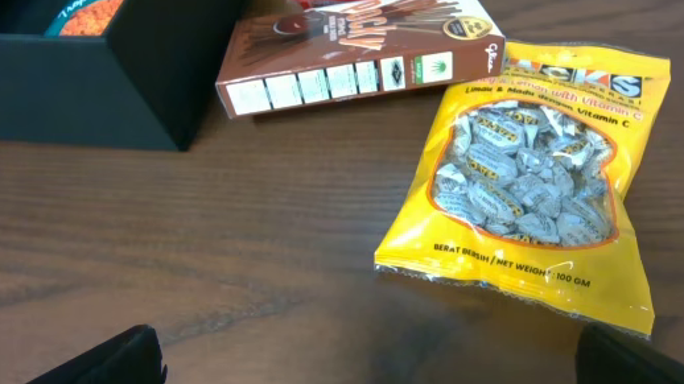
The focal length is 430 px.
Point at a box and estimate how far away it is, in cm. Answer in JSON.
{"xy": [370, 48], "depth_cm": 21.7}
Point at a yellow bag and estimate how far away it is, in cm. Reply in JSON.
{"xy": [514, 226], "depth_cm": 17.7}
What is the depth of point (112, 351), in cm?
7.9
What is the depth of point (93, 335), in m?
0.19
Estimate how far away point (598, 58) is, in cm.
23.8
